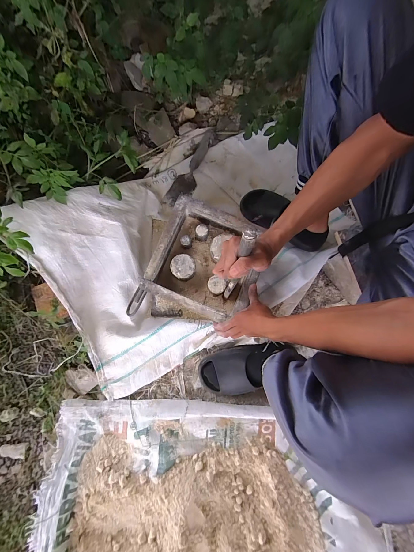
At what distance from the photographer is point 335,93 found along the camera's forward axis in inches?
15.23

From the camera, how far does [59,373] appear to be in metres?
0.615

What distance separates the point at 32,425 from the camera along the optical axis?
2.014 ft

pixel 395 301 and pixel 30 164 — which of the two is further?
pixel 30 164

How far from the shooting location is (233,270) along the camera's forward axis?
37.1 cm

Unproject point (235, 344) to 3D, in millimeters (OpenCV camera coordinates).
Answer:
(76, 181, 631)

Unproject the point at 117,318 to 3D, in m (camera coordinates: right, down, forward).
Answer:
(-0.233, 0.110, 0.623)

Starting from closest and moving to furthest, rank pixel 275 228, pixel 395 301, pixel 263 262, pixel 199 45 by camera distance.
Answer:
1. pixel 395 301
2. pixel 263 262
3. pixel 275 228
4. pixel 199 45

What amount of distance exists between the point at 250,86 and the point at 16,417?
1.185 meters

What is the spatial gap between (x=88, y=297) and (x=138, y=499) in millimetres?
492

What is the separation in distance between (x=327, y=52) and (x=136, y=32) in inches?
24.40

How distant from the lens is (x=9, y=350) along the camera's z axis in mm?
634

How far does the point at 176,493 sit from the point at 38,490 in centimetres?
32.8

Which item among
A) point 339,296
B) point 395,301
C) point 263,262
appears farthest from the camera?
point 339,296

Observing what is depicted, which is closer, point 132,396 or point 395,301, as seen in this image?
point 395,301

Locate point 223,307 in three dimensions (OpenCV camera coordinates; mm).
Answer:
(41, 78, 590)

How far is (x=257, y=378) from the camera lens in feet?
1.876

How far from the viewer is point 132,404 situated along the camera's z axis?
615 millimetres

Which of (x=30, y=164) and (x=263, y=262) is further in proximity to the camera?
(x=30, y=164)

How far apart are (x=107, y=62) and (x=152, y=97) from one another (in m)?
0.140

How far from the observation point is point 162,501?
21.62 inches

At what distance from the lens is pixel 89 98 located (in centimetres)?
66.6

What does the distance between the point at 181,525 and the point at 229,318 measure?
1.473 feet
